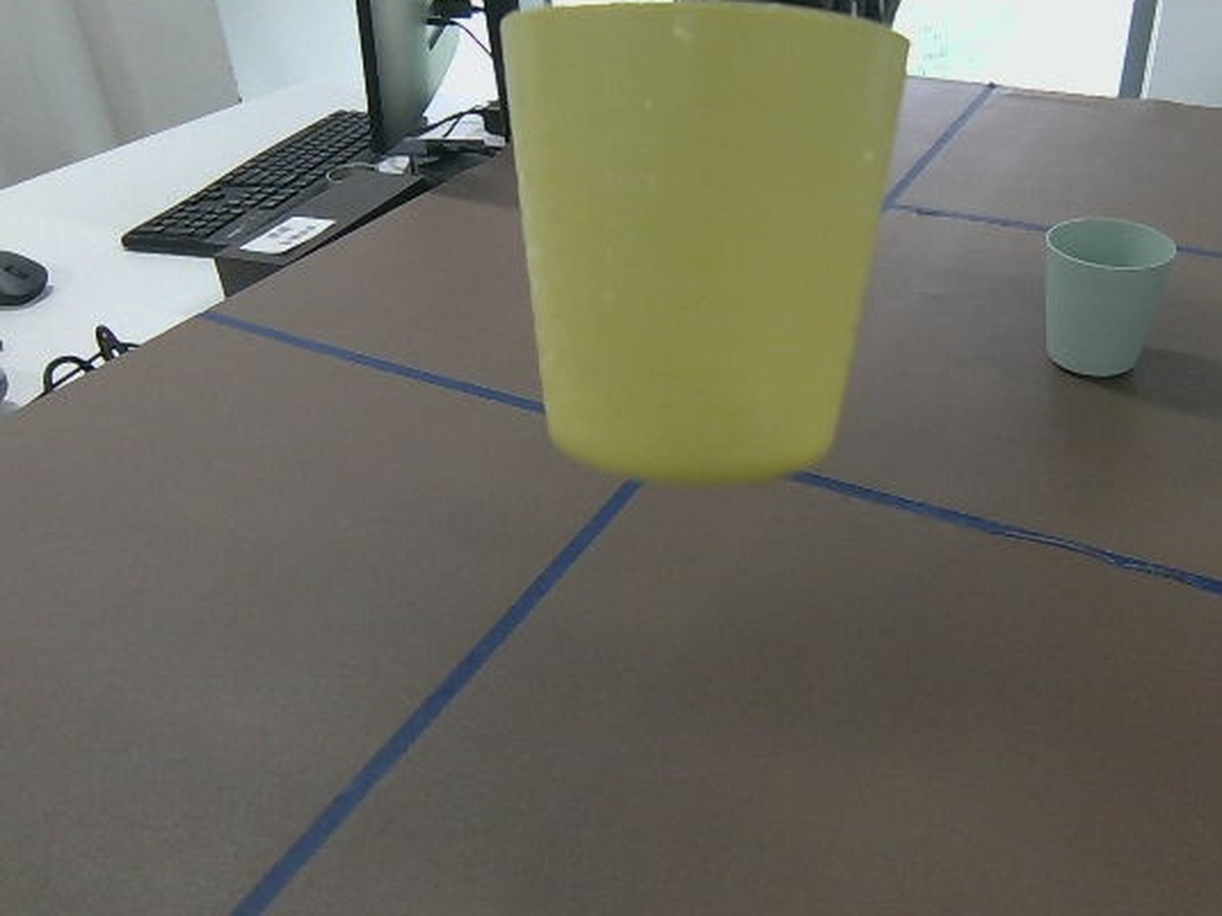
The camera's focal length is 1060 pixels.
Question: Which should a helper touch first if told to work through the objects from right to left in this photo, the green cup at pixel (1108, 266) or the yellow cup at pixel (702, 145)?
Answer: the green cup

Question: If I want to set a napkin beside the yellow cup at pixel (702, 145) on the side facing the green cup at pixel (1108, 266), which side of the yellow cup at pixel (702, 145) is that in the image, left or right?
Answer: right

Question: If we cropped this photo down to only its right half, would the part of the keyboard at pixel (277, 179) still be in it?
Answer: no

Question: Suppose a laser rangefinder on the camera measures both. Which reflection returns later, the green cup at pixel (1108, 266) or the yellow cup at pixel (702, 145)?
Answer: the green cup

